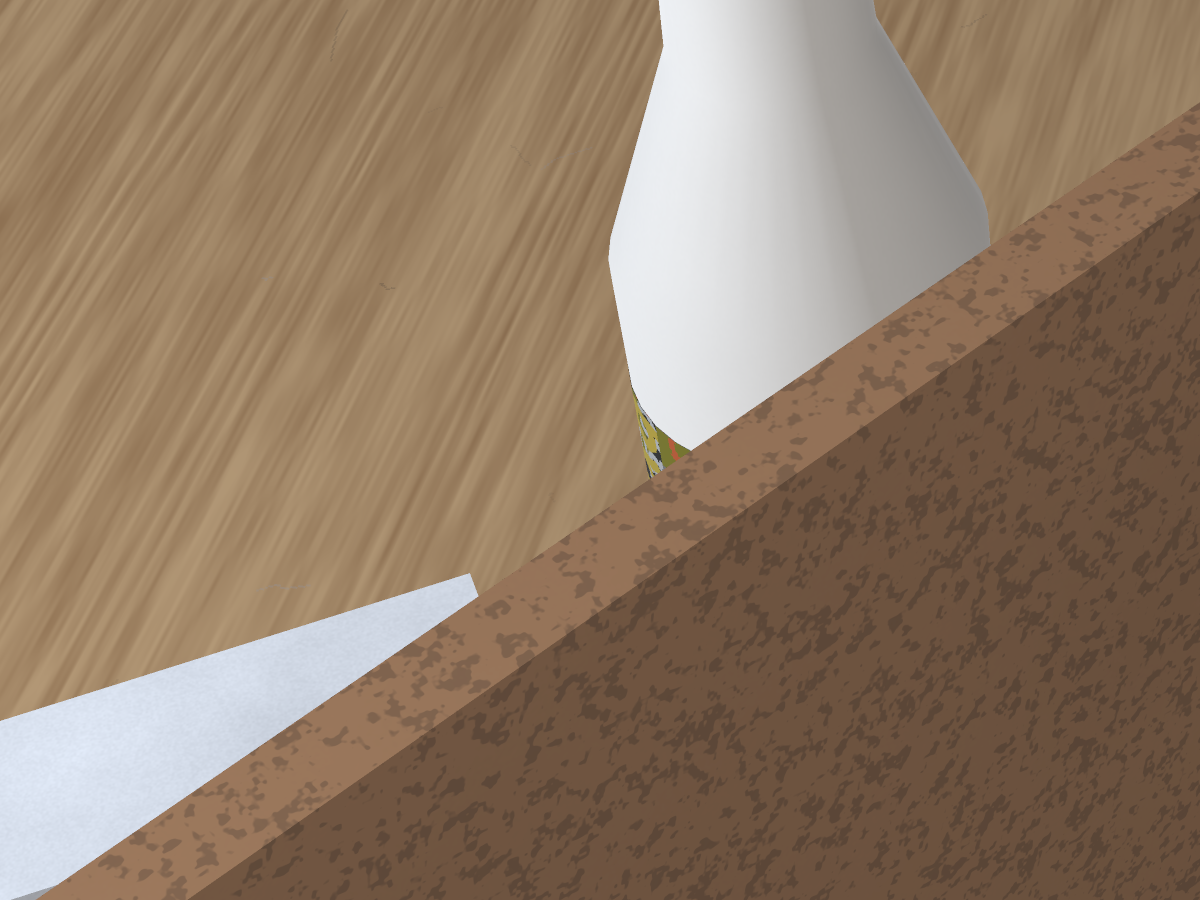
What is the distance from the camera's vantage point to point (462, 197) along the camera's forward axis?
0.751 meters

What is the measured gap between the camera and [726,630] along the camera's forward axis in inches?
14.40

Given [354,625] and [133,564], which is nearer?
[354,625]

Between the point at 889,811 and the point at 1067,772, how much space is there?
0.115ft

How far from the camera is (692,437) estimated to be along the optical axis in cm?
51.3

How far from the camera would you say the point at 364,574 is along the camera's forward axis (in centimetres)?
66.9

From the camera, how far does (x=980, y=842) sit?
0.425 m

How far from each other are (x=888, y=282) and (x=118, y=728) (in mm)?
191

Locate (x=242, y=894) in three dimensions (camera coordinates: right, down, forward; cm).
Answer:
(-3.7, 4.6, 33.4)

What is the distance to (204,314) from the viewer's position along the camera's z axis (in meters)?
0.735

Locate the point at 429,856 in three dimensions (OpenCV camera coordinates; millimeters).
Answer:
(-18, 44, 351)

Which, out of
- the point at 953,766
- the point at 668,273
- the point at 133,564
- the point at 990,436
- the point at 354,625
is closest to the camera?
the point at 990,436

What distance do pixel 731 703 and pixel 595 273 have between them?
14.13 inches

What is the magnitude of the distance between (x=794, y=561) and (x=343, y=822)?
0.062 m

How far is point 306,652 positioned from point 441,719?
273 millimetres

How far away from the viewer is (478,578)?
2.177 ft

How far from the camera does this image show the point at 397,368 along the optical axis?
71.3 centimetres

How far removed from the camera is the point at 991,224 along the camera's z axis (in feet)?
2.356

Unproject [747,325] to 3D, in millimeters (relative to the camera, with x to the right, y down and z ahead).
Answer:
(22, -19, 491)

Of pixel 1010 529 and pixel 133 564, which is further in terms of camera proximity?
pixel 133 564

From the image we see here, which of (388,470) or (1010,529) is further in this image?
(388,470)

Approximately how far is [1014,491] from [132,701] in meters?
0.262

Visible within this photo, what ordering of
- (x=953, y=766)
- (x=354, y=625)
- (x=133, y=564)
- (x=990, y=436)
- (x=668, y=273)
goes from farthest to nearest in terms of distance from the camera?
(x=133, y=564) > (x=354, y=625) > (x=668, y=273) > (x=953, y=766) > (x=990, y=436)
